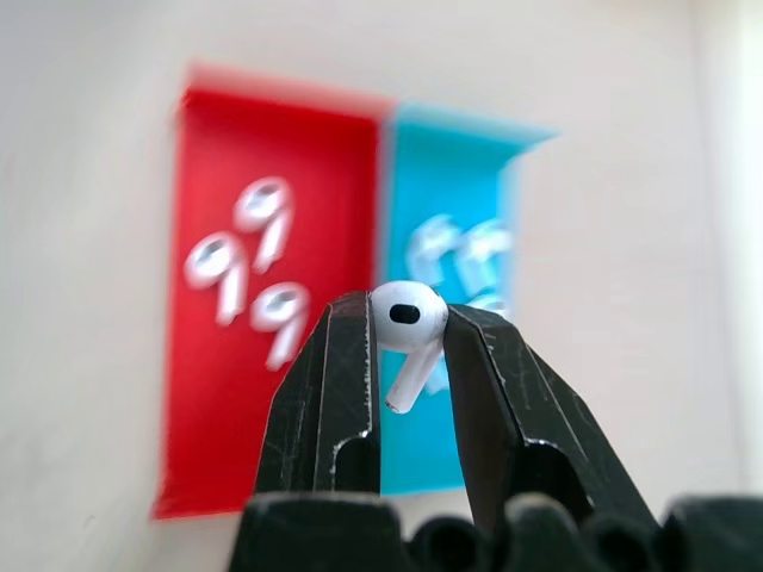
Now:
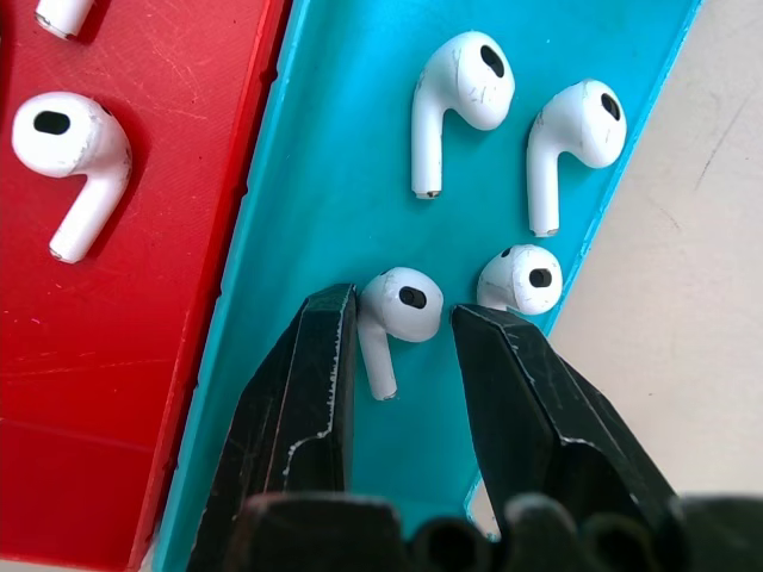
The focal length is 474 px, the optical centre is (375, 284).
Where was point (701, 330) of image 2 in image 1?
[565, 323]
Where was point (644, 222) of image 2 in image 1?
[519, 281]
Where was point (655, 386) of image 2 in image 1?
[557, 358]
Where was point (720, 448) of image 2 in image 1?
[601, 382]
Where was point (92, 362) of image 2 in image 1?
hidden
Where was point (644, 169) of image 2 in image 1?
[510, 259]
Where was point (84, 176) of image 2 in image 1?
[279, 330]
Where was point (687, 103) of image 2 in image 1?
[516, 227]
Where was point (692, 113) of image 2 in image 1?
[519, 231]
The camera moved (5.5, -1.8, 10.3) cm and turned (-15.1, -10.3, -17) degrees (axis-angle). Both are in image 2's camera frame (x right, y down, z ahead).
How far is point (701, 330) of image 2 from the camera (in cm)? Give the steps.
Match in image 1: (565, 323)
Lens distortion: small
Corrected for the turn = (565, 323) rotated by (15.1, 10.3, 17) degrees = (668, 269)
Parallax in y = 269 - 330 = -61 px
Pixels from centre = 269 - 284 = -15 px
Depth = (focal length × move down - pixels from centre × move ahead) / parallax = (474 × (-1.8) - (-15) × 10.3) / (-61) = (-853.2 - (-154.5)) / (-61) = -698.7 / (-61) = 11.5 cm
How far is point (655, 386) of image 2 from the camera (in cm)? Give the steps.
Match in image 1: (557, 358)
Lens distortion: small
Corrected for the turn = (557, 358) rotated by (15.1, 10.3, 17) degrees = (643, 301)
Parallax in y = 301 - 386 = -85 px
Pixels from centre = 301 - 284 = 17 px
Depth = (focal length × move down - pixels from centre × move ahead) / parallax = (474 × (-1.8) - 17 × 10.3) / (-85) = (-853.2 - 175.1) / (-85) = -1028.3 / (-85) = 12.1 cm
